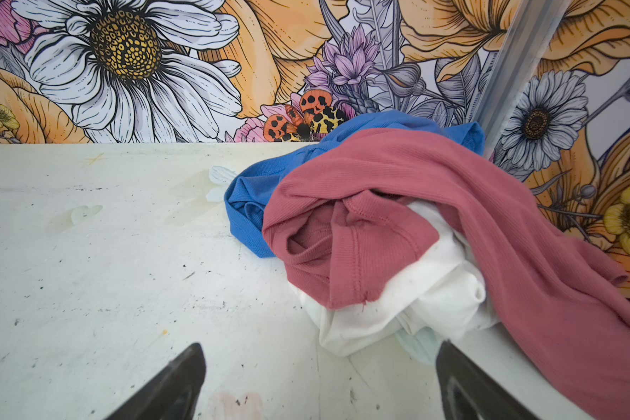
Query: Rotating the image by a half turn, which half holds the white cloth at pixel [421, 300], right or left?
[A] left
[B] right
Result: A
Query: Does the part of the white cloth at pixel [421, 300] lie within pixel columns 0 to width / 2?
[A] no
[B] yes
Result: A
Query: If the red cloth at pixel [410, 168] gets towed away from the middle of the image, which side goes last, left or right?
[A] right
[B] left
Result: B
